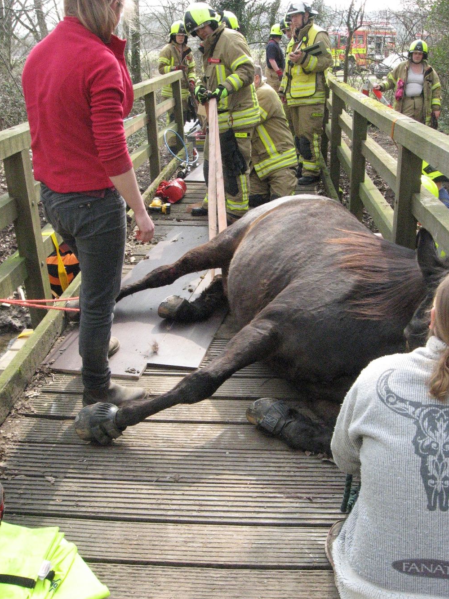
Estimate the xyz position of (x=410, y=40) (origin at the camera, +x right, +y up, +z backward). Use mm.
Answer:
(4766, 6641, -14629)

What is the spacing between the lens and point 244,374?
3.16m

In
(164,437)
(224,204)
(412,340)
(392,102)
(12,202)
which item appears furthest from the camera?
(392,102)

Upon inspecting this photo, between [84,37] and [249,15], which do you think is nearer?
[84,37]

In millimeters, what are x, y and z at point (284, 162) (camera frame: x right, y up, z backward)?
(623, 1427, -5941)

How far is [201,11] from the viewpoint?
5064 mm

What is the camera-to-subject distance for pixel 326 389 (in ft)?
8.77

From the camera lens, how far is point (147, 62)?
54.9 feet

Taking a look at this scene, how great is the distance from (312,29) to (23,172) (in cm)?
532

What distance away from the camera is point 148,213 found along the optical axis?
6.40 metres

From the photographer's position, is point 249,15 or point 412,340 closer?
point 412,340

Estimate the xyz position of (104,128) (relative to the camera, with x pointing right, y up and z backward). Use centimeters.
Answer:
(-44, 63, -211)

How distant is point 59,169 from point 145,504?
53.9 inches

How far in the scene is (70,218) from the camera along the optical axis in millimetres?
2345

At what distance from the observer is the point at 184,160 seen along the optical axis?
8.13 m

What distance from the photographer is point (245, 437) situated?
8.60 ft

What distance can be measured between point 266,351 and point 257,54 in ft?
56.7

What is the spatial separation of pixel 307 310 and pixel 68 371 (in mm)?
1392

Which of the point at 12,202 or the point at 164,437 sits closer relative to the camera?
the point at 164,437

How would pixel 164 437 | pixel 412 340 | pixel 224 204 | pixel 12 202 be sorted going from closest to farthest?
1. pixel 412 340
2. pixel 164 437
3. pixel 12 202
4. pixel 224 204

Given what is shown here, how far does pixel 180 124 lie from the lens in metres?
8.60

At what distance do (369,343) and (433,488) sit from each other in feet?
3.56

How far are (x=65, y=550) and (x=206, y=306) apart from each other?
2.19m
